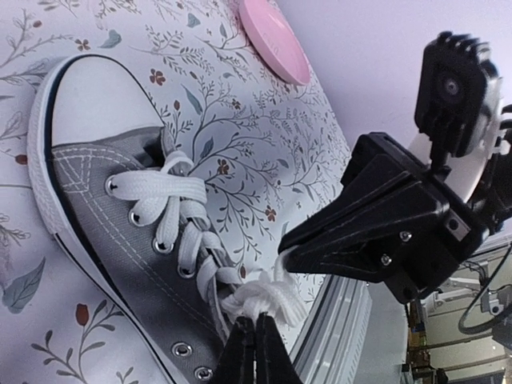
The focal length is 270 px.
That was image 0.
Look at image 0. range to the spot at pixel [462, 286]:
1011 mm
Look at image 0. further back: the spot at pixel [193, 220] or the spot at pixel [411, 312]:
the spot at pixel [411, 312]
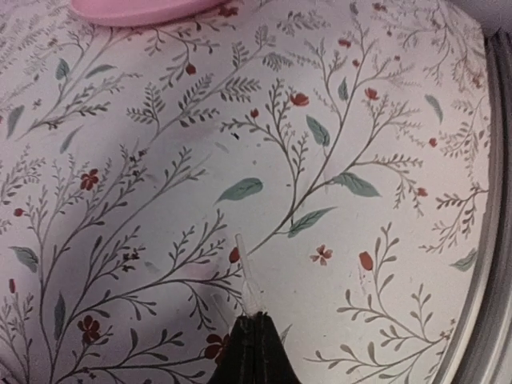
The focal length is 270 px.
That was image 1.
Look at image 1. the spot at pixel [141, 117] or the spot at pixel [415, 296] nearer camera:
the spot at pixel [415, 296]
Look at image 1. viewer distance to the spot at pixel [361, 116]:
169 mm
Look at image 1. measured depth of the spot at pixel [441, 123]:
172 mm
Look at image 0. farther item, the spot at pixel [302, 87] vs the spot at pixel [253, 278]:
the spot at pixel [302, 87]
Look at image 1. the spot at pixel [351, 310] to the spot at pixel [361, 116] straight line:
121 mm
